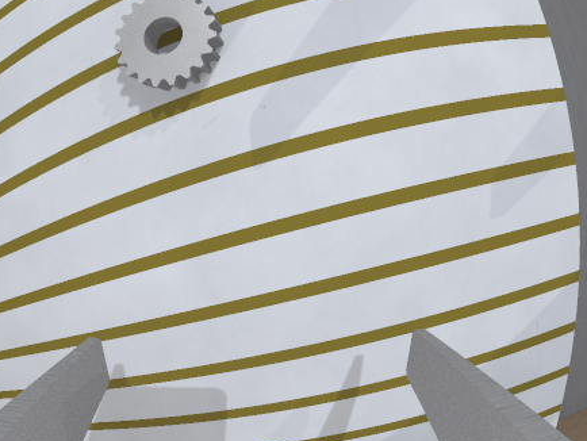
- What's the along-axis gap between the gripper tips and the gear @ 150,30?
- 3.2 centimetres.
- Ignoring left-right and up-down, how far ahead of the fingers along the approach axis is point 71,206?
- 4.8 centimetres.
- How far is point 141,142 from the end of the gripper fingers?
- 9.2 centimetres.
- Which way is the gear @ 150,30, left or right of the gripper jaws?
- Left.
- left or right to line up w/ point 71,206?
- Left.
